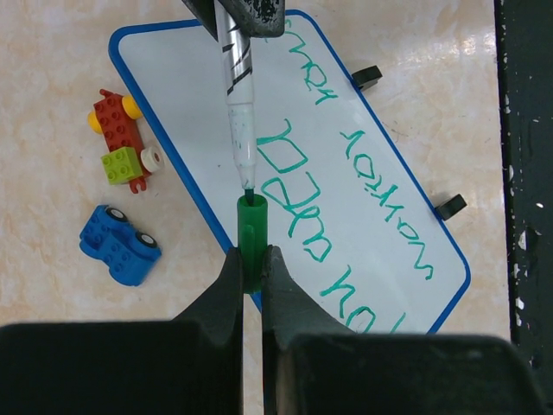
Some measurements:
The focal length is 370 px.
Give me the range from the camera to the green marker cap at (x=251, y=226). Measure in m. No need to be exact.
0.13 m
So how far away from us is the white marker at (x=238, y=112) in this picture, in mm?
123 mm
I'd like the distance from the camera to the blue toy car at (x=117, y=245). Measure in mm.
401 mm
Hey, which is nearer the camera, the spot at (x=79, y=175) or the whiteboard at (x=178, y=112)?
The whiteboard at (x=178, y=112)
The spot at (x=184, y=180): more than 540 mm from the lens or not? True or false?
False
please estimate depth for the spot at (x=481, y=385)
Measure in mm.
32 mm
